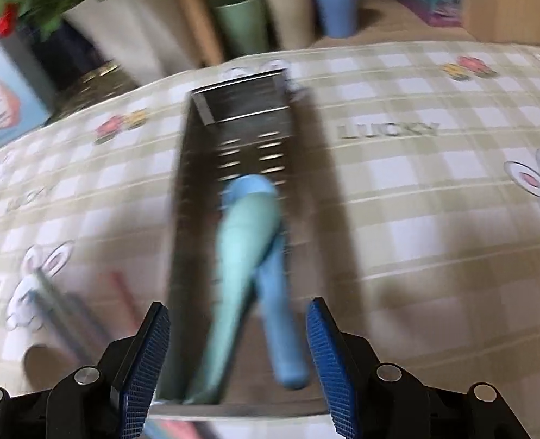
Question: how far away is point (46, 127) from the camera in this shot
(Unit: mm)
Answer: 450 mm

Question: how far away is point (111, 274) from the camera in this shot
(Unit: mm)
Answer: 244 mm

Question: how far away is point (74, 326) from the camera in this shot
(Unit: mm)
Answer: 220 mm

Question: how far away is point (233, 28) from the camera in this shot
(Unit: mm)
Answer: 393 mm

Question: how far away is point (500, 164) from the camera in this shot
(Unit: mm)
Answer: 235 mm

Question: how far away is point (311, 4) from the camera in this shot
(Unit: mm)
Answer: 411 mm

